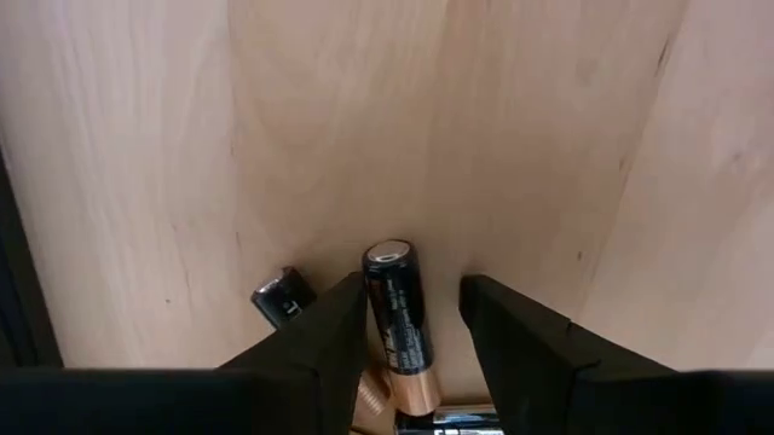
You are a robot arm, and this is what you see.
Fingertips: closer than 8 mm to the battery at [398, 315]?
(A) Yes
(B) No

B

